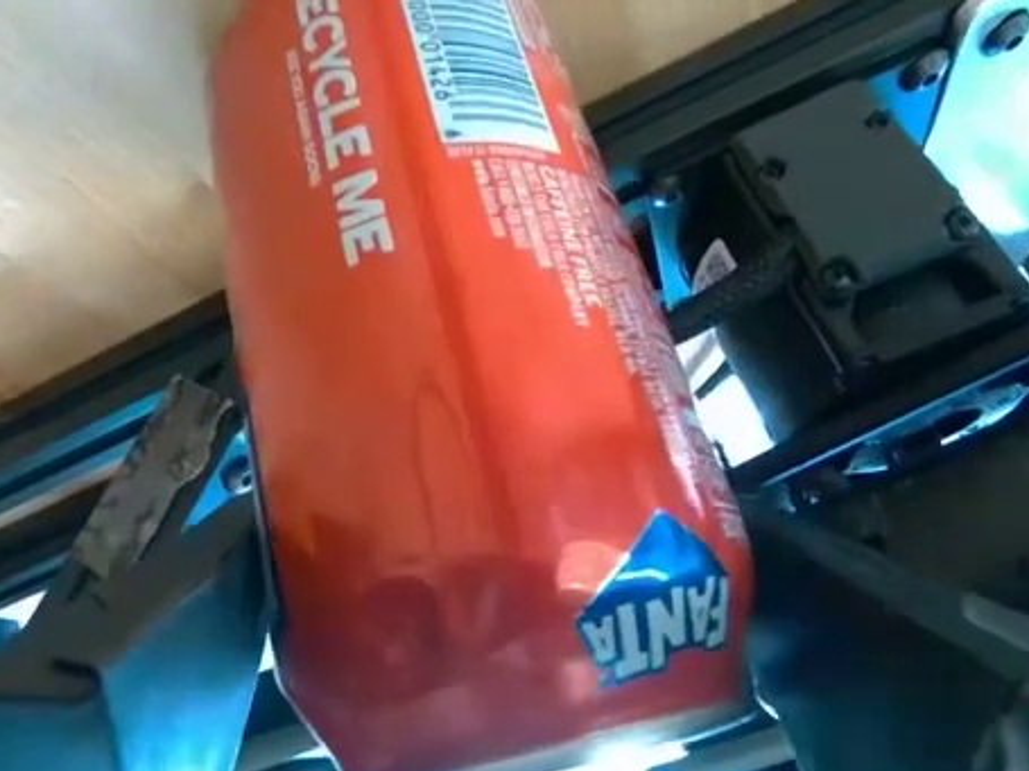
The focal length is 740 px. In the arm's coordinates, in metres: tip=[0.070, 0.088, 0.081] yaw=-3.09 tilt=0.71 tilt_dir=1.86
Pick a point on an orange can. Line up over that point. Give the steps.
Orange can: pixel (476, 387)
Spot straight below the gripper: (418, 124)
Offset right in the image ≈ -0.007 m, after correcting for the viewing angle (in raw pixels, the point is right of the landing spot)
Offset up in the image ≈ 0.033 m, after correcting for the viewing angle (in raw pixels, the point is below the landing spot)
Image right, in the arm's axes = (cos(yaw), sin(yaw)) = (cos(-3.09), sin(-3.09)) = (-0.999, -0.052)
Image up, in the arm's axes = (-sin(yaw), cos(yaw)) = (0.052, -0.999)
Move = offset right * image right + offset up * image up = -0.007 * (-0.999, -0.052) + 0.033 * (0.052, -0.999) = (0.009, -0.033) m
Goal = tip + move = (0.070, 0.088) + (0.009, -0.033) = (0.079, 0.055) m
Length of the move = sqrt(0.009^2 + (-0.033)^2) = 0.034 m
Already lined up (within 0.02 m)? 0.034 >= 0.02, so no
